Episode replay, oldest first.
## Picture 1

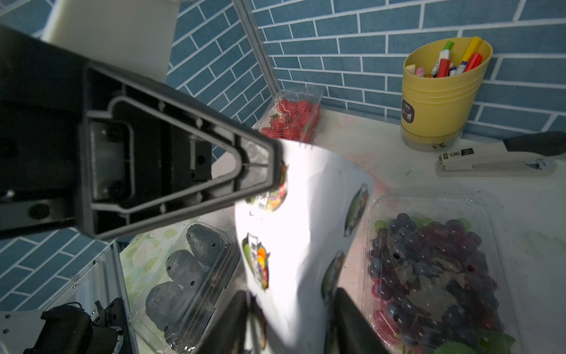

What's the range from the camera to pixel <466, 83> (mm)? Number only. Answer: 295
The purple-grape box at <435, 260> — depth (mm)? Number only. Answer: 236
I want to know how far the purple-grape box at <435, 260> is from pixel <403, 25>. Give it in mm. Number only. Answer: 392
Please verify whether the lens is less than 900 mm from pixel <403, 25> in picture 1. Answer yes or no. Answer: yes
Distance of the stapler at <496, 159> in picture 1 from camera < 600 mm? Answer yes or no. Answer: yes
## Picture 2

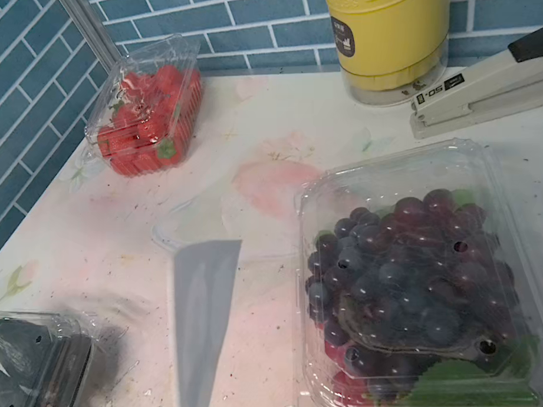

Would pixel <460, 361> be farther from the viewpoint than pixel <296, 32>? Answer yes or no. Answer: no
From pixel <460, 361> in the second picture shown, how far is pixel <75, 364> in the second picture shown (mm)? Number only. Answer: 308
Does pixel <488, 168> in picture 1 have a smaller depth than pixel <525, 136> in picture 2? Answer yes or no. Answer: yes
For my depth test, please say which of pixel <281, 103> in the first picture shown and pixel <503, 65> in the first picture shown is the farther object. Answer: pixel <281, 103> in the first picture shown
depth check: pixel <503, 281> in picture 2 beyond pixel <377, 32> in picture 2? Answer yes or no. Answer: no
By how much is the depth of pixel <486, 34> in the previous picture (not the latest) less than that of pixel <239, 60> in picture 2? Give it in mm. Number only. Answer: 380
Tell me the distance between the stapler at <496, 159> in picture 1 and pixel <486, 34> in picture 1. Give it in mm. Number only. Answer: 185
